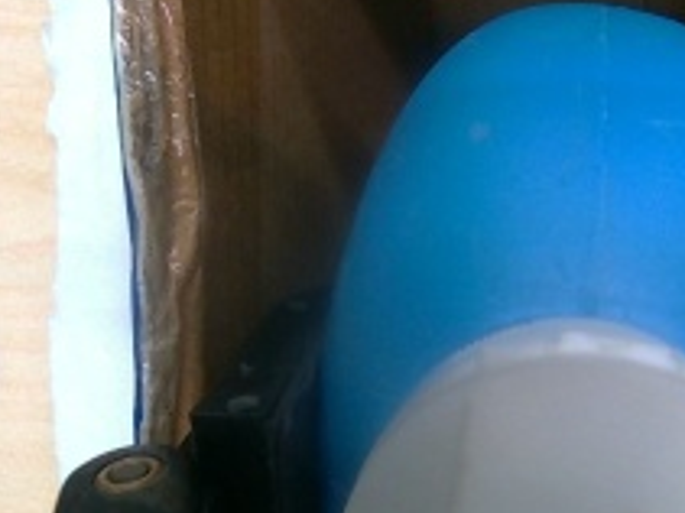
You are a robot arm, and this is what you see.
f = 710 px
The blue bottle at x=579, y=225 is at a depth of 6.7 centimetres.
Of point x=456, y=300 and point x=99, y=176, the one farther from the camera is point x=99, y=176.
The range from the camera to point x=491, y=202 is 7.0 centimetres.
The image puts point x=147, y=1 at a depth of 8.1 centimetres.
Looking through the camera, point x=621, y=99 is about 7.2 centimetres away.
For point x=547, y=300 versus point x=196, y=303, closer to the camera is point x=547, y=300.
